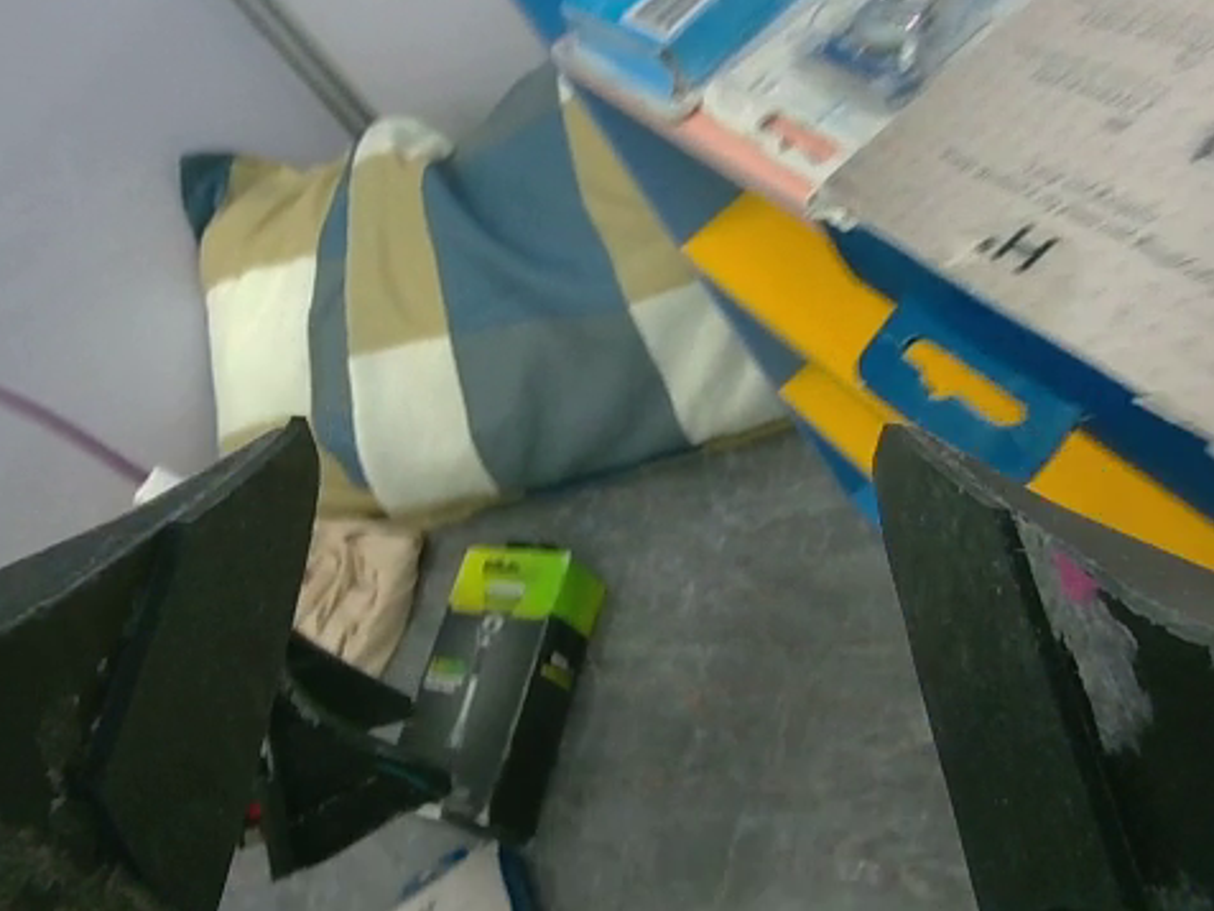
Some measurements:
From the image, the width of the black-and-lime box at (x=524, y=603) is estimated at 10.8 cm.
